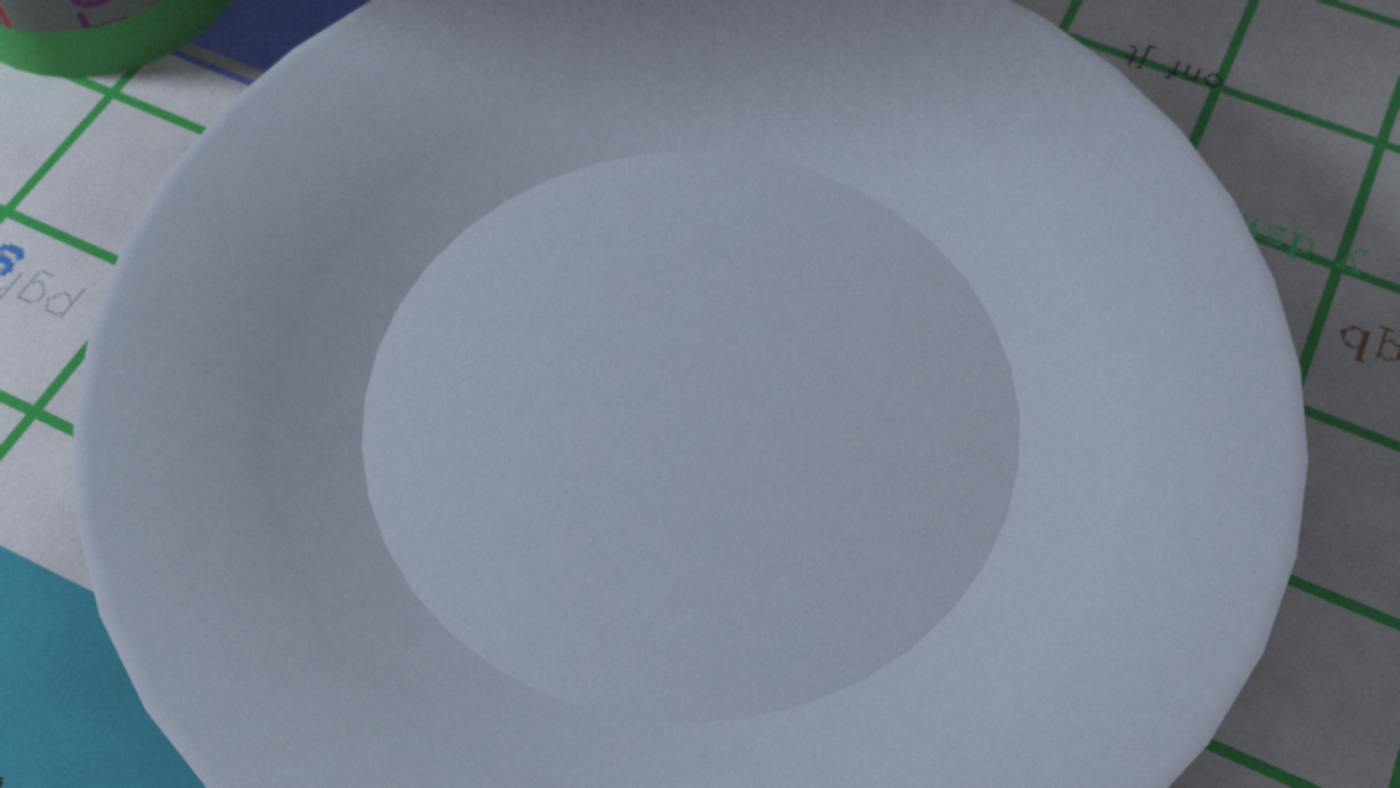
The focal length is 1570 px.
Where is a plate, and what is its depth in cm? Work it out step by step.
Position in the image: (690, 409)
Endpoints: (79, 394), (1302, 394)
Apparent size = 1302 − 79 = 1223 px
Real size ≈ 22.6 cm
Depth = focal length × real size ÷ apparent size = 1570 × 22.6 ÷ 1223 = 29.0 cm
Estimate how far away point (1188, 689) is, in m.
0.26
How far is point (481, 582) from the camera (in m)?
0.29
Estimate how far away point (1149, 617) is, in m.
0.28
